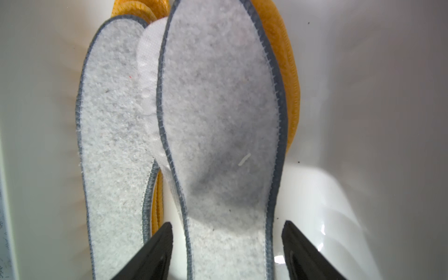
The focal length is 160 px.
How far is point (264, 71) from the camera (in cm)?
8.7
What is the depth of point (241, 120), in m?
0.093
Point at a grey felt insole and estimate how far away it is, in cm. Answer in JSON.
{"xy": [221, 102], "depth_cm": 9.4}
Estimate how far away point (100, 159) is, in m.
0.129
